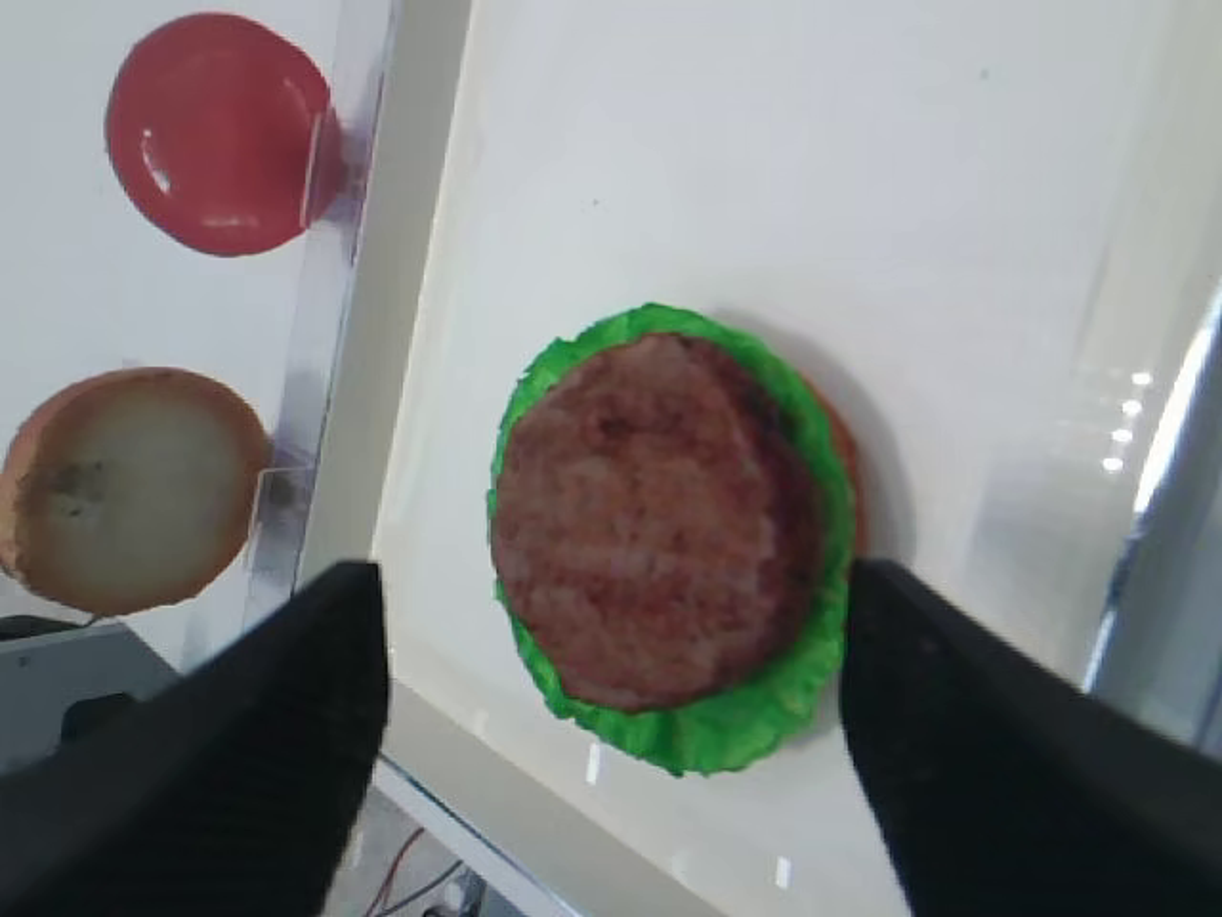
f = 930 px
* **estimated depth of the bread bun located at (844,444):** 0.223 meters
